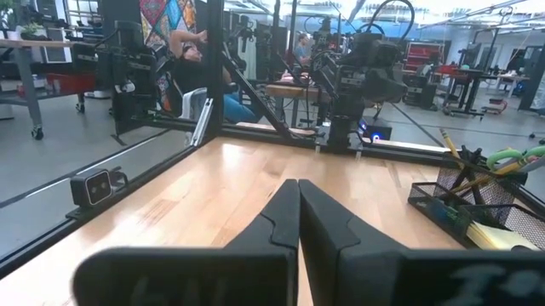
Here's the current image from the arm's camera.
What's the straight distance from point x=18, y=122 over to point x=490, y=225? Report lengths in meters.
Somewhere around 4.726 m.
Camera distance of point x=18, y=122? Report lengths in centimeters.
I'd say 349.0 cm.
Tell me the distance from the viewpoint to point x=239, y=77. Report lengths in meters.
Roughly 0.753 m.
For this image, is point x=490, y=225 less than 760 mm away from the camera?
yep
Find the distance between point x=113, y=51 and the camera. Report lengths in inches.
Close to 26.9 in.
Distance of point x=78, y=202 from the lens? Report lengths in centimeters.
Roughly 40.1 cm.
